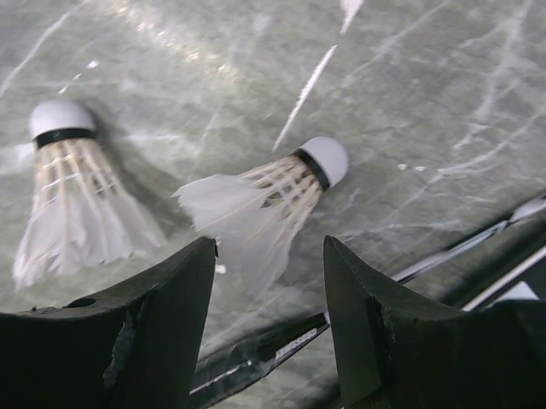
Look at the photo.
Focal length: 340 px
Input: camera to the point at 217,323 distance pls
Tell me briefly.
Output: The camera is separated from the point at 217,323 by 20.6 centimetres.
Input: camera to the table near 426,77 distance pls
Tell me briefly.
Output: The camera is separated from the table near 426,77 by 18.1 centimetres.
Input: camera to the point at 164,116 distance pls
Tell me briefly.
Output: The camera is separated from the point at 164,116 by 17.6 centimetres.
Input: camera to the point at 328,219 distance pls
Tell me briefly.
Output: The camera is separated from the point at 328,219 by 19.6 centimetres.
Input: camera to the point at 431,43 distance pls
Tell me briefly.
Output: The camera is separated from the point at 431,43 by 17.7 centimetres.
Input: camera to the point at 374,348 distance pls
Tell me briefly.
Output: The camera is separated from the point at 374,348 by 6.9 centimetres.
